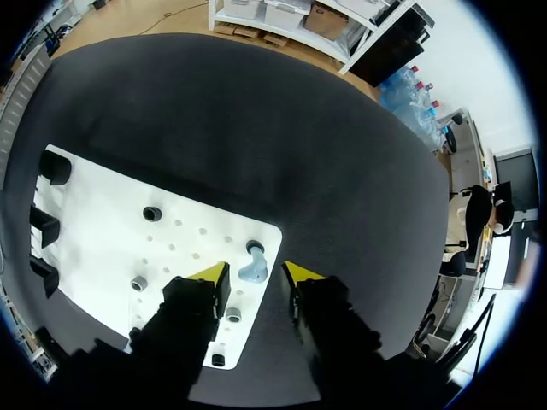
Operator: Are the camera and point (x=346, y=102) less than 8 centimetres apart? Write 1 for yes and 0 for no.
Robot: 0
Operator: If I drew a straight line from point (x=389, y=295) to point (x=317, y=202), how long would it be? Tell me briefly.
Robot: 17 centimetres or so.
Operator: what depth is point (x=373, y=212) at
Answer in a sentence.
Robot: The depth is 17 centimetres.
